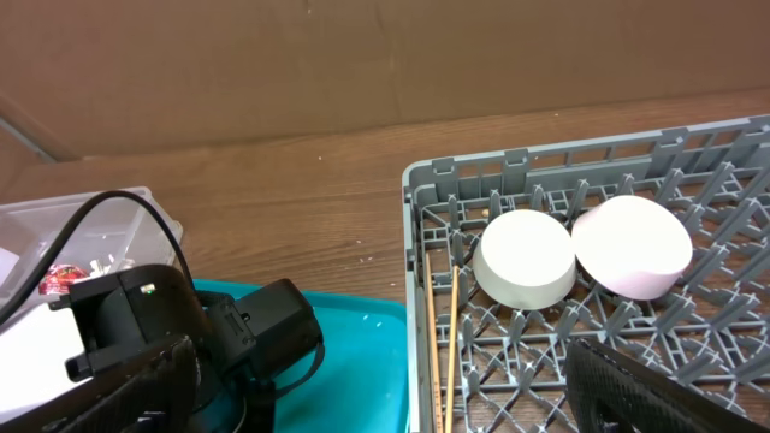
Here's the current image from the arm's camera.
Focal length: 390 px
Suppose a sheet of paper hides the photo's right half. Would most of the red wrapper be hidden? No.
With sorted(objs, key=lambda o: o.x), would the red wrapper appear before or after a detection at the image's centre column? Before.
